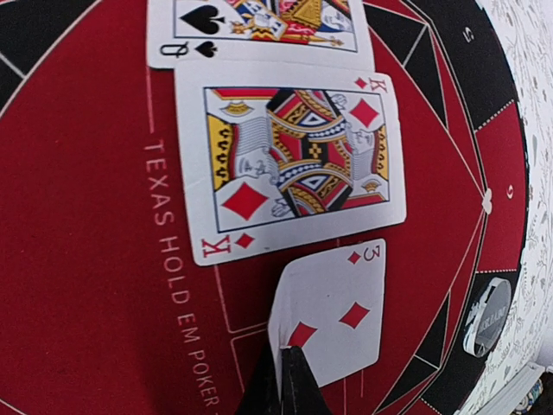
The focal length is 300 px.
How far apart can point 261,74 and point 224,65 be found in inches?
0.48

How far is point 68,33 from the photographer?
0.202 ft

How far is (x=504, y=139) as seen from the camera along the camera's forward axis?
0.533 feet

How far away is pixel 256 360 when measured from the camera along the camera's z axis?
9.5 cm

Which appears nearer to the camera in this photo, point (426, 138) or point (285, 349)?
point (285, 349)

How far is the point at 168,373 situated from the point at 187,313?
2.4 cm

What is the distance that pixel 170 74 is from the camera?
0.249ft

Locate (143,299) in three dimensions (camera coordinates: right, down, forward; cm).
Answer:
(-4.0, 2.8, 7.8)

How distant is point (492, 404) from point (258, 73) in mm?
392

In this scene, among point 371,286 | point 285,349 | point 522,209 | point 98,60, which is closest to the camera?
point 98,60

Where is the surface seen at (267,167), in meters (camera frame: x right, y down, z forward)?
(-0.003, -0.012, 0.089)

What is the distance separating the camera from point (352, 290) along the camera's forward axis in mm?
107

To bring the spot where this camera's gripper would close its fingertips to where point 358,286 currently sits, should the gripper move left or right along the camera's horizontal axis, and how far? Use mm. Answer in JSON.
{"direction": "right", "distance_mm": 30}

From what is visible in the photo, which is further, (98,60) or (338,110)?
(338,110)

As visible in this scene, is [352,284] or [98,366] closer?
[98,366]

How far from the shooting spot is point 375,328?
11.6 cm

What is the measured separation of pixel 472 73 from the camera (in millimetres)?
141

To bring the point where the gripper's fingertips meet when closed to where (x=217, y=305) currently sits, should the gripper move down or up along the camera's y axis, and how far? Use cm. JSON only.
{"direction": "up", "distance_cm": 2.1}

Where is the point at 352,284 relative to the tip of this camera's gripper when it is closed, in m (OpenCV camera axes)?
(0.027, -0.022, 0.014)

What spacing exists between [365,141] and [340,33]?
43 mm

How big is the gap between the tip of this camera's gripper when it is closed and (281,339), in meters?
0.006

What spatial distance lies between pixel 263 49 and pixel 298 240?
0.209 ft

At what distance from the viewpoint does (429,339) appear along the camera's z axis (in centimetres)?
13.9

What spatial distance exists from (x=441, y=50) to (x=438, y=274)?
119mm

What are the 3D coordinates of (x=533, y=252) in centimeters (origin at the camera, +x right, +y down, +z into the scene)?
(26.2, 4.8, 22.0)

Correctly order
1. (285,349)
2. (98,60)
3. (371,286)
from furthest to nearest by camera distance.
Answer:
(371,286) > (285,349) > (98,60)

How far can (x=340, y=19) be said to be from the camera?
0.097m
